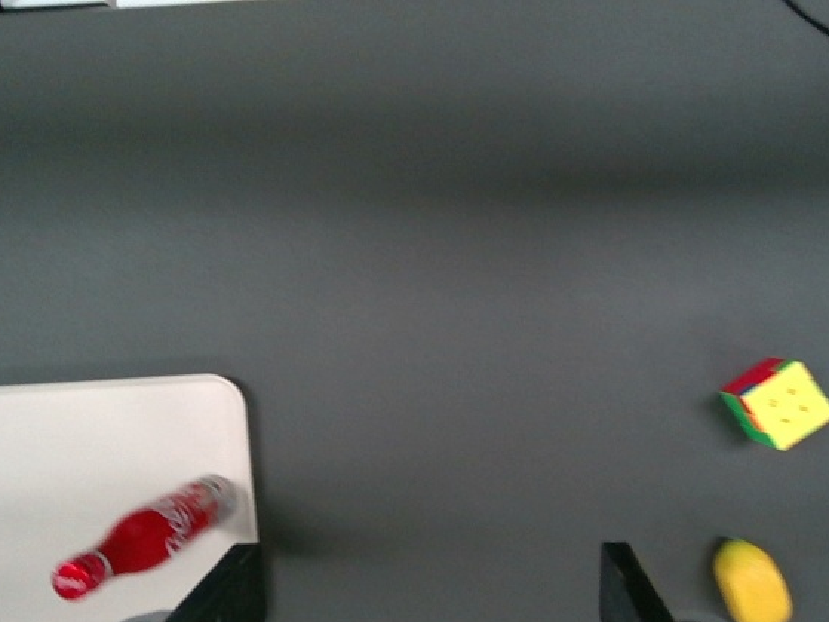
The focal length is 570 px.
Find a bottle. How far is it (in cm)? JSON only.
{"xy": [156, 530], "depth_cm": 44.8}
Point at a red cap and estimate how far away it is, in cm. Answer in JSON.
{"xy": [85, 572], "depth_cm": 38.9}
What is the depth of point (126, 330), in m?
0.565
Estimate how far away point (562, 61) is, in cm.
53.0
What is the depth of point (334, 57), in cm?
54.2
